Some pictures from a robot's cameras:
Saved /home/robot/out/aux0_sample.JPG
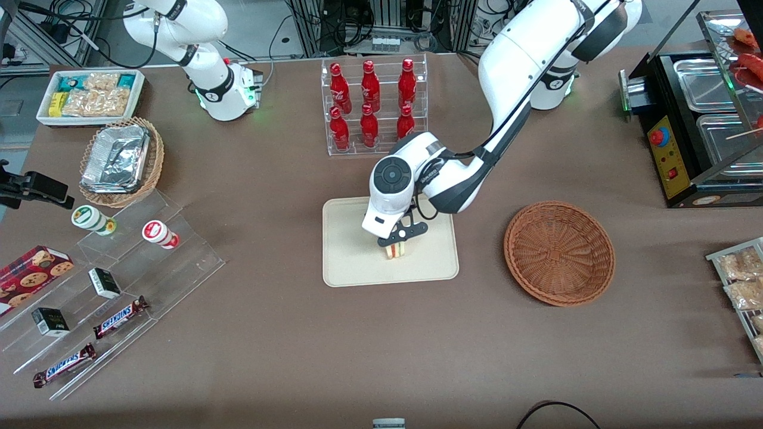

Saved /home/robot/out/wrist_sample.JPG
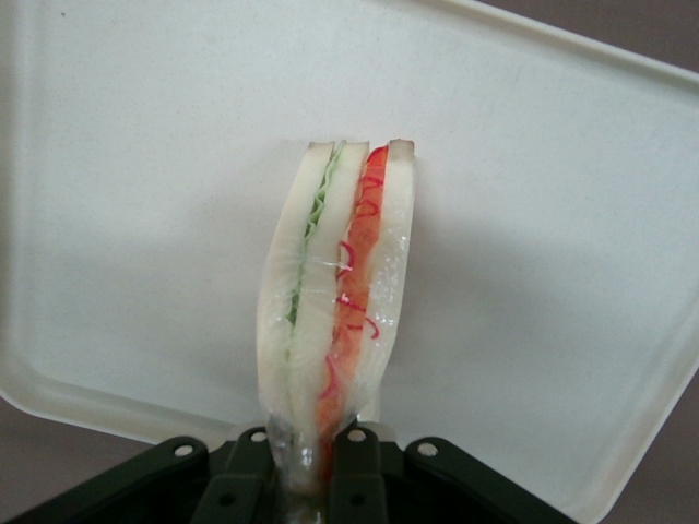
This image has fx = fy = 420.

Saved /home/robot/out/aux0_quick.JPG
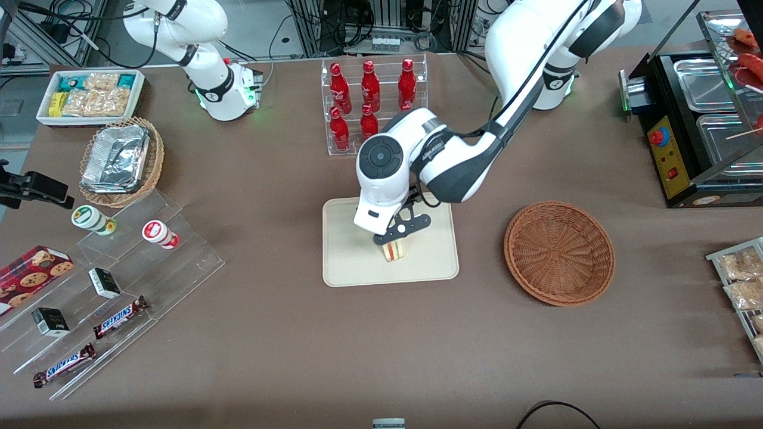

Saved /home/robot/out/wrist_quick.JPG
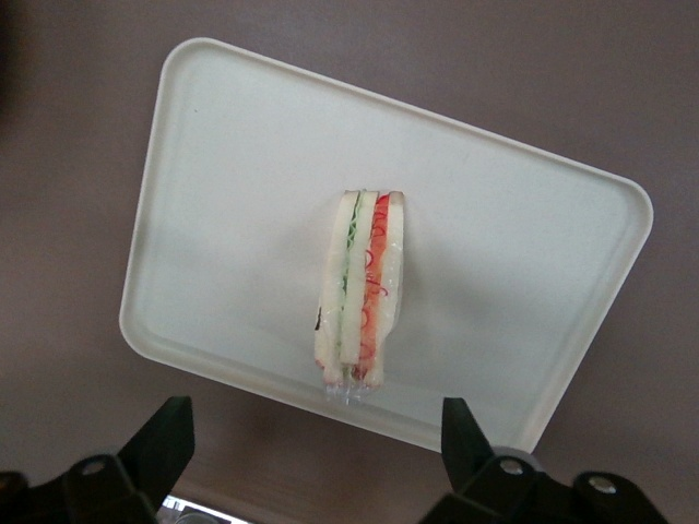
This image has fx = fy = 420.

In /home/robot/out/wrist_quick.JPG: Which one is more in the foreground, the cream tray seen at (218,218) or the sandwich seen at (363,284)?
The sandwich
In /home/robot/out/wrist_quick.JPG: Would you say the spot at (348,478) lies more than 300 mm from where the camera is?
Yes
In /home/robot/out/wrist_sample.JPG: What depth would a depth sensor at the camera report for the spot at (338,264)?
149 mm
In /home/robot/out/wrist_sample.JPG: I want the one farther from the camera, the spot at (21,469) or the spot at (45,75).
The spot at (21,469)
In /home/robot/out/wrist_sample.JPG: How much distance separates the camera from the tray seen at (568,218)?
213 mm
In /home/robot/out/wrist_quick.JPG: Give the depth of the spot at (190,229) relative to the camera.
348 mm
